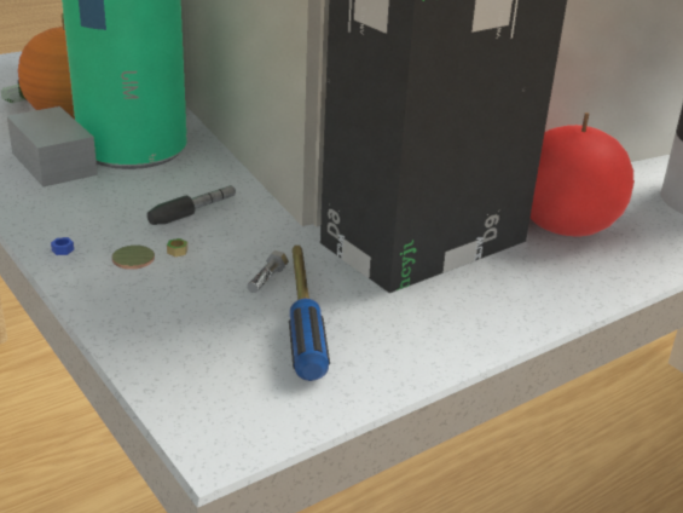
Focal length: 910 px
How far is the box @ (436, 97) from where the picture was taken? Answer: Approximately 40.0 centimeters
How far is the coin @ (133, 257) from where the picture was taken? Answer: Approximately 45.5 centimeters
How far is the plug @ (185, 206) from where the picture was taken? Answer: Approximately 49.0 centimeters
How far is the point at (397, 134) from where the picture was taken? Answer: Approximately 40.1 centimeters
